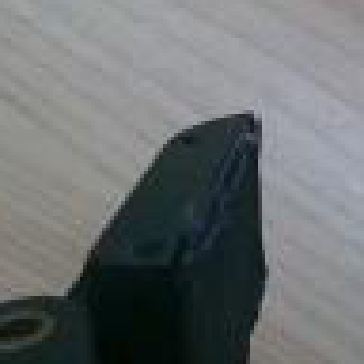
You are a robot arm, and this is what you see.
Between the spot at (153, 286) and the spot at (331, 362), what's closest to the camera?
the spot at (153, 286)
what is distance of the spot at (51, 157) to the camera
177 mm
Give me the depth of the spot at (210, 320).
79 mm
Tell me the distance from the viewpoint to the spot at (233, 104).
173 mm
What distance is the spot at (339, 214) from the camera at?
162 mm
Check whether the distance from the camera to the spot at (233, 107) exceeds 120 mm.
yep
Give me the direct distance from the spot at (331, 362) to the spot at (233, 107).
55 mm
